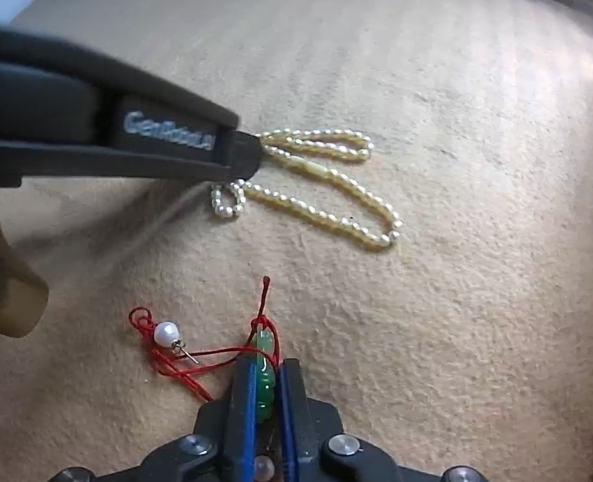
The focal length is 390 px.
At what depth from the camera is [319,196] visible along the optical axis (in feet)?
0.497

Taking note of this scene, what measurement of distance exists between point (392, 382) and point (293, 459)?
50 mm

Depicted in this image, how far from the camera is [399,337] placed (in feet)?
0.397

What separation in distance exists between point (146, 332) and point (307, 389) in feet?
0.198

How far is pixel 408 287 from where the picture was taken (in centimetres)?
12.9

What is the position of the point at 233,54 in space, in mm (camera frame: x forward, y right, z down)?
(212, -35, -111)

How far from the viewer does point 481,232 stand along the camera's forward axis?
13.7 centimetres

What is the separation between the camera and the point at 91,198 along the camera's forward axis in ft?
0.545

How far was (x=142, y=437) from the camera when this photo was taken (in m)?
0.111

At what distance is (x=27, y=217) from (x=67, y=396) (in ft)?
0.326

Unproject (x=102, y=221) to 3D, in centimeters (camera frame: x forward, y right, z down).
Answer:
(15.8, -8.5, -0.9)

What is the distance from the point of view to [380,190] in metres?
0.151

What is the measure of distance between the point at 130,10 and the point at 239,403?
0.327 m

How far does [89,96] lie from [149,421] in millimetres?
106

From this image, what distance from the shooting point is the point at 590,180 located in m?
0.145

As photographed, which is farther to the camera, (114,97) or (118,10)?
(118,10)

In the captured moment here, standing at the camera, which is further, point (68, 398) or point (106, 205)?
point (106, 205)

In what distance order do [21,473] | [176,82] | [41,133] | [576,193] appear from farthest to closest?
1. [176,82]
2. [576,193]
3. [21,473]
4. [41,133]

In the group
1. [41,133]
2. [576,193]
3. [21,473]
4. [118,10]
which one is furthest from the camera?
[118,10]

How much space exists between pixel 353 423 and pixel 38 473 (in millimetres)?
118

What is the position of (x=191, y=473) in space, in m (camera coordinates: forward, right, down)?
(0.068, -0.020, 0.047)

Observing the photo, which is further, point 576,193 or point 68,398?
point 576,193

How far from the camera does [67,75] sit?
0.043 metres
